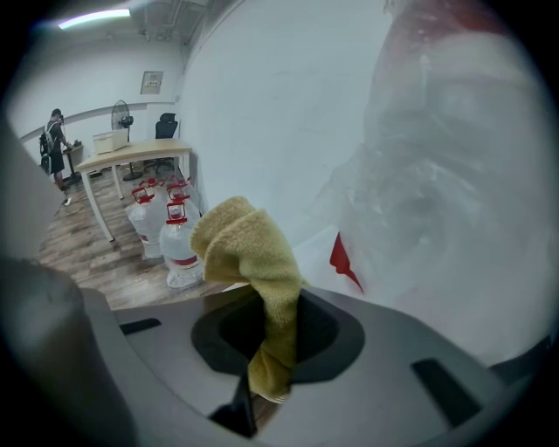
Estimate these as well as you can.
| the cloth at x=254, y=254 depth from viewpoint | 3.2 in |
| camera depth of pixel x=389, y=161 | 7.1 in |
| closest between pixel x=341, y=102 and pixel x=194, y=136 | pixel x=341, y=102 |
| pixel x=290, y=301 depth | 3.2 in |
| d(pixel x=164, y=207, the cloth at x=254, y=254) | 40.9 in |
